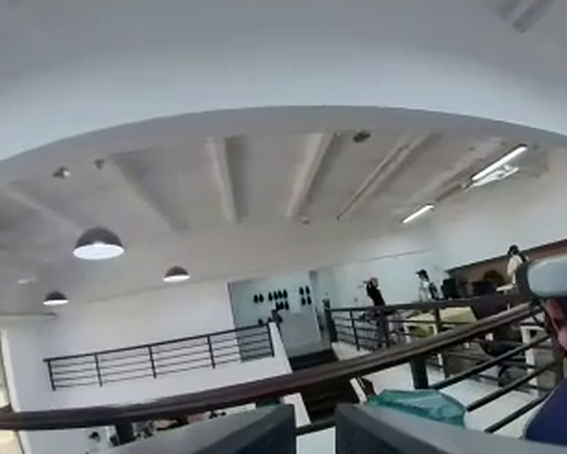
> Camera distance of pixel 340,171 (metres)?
5.29 meters
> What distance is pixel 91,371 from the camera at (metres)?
5.83 meters
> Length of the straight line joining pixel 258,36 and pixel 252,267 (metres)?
5.86 meters
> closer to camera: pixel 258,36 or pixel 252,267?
pixel 258,36
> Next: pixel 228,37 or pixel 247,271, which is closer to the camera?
pixel 228,37
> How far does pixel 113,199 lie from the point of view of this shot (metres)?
4.53 meters
